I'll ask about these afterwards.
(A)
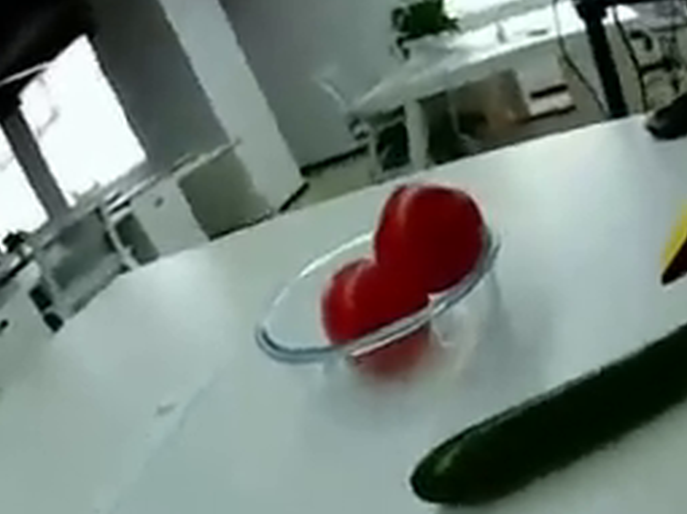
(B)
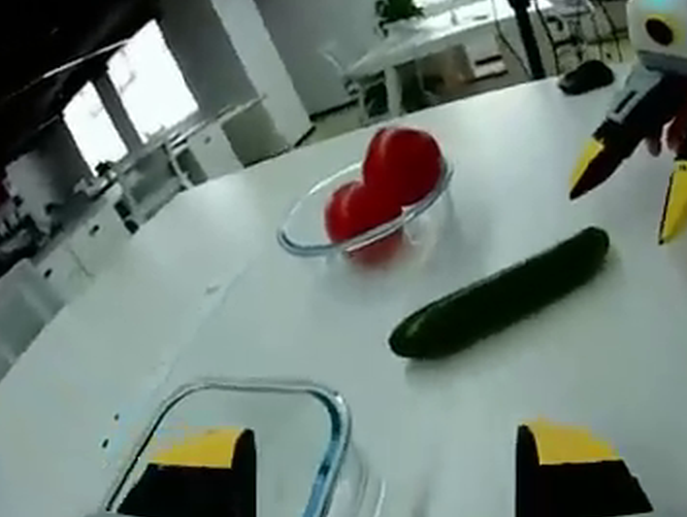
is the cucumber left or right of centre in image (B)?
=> right
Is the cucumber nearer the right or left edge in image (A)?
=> right
